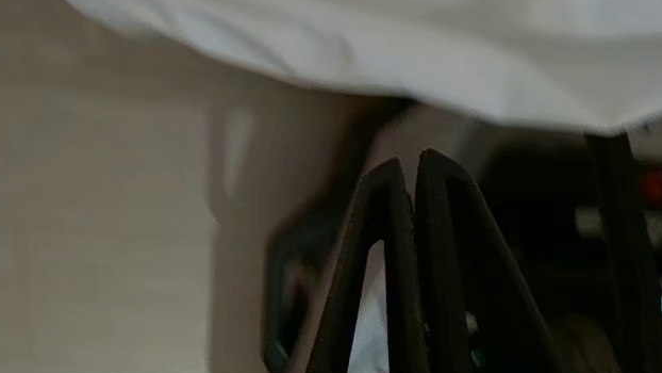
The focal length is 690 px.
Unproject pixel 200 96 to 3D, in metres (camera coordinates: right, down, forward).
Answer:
(-0.143, -0.098, 0.768)

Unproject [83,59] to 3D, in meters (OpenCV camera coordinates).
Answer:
(-0.262, -0.135, 0.746)

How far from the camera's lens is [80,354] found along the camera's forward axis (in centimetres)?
88.6

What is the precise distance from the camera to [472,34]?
0.26 metres

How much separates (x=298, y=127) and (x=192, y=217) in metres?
0.17

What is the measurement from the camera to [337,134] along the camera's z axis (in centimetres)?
78.2

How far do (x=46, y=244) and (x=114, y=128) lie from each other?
0.17 m

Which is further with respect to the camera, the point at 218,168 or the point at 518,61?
the point at 218,168

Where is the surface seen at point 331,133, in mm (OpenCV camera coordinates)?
(1, -59, 782)

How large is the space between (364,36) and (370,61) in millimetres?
10

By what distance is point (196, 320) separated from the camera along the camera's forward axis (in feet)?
2.86

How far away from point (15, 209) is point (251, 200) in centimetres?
27.3

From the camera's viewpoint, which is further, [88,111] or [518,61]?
[88,111]

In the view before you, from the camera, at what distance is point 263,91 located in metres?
0.77

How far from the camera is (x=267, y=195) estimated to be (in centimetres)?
81.2

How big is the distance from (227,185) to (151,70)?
15.2 cm

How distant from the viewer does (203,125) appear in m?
0.78

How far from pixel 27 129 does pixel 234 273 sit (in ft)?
0.94

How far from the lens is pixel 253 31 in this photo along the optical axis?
25.9 centimetres

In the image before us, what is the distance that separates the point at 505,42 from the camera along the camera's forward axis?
26.0 cm

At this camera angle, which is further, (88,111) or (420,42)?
(88,111)
